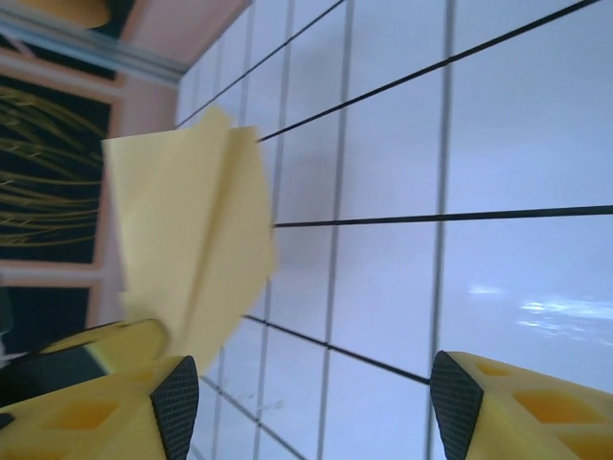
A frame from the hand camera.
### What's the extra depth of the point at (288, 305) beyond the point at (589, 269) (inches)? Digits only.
7.5

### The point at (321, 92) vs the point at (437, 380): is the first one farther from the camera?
Yes

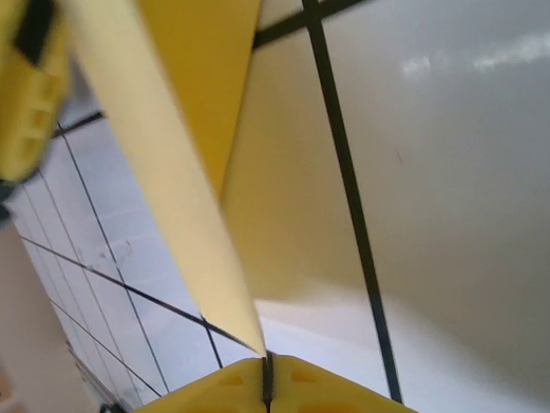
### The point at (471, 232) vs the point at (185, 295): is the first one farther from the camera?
No

